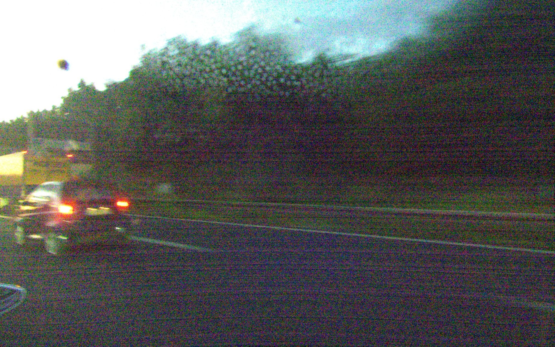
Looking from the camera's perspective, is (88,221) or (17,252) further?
(17,252)

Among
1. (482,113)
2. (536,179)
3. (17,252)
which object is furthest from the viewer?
(482,113)

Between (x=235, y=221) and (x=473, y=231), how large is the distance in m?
7.71

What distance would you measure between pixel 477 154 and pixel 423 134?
7.52 ft

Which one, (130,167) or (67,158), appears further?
(130,167)

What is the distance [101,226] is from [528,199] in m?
13.0

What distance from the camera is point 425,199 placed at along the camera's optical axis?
11.2m

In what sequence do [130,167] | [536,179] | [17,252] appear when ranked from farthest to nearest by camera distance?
[130,167]
[536,179]
[17,252]

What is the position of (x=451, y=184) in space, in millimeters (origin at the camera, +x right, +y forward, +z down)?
(7229, 11840, 217)

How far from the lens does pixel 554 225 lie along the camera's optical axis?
20.8ft

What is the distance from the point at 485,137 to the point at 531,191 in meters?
2.90

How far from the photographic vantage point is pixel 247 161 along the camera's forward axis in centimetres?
1710

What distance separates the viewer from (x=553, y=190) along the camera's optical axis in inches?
388

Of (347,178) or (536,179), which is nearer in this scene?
(536,179)

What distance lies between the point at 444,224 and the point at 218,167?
16.4 meters

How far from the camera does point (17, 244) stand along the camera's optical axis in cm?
683

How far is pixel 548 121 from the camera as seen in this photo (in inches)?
447

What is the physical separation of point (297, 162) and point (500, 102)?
30.9 feet

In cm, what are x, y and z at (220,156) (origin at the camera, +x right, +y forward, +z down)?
(-479, 2355, -176)

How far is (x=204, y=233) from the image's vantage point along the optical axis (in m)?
8.18

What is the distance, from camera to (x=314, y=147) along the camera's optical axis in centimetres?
1724

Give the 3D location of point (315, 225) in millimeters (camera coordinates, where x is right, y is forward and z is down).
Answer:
(1241, 9461, 1506)

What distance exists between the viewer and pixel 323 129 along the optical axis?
53.4 feet
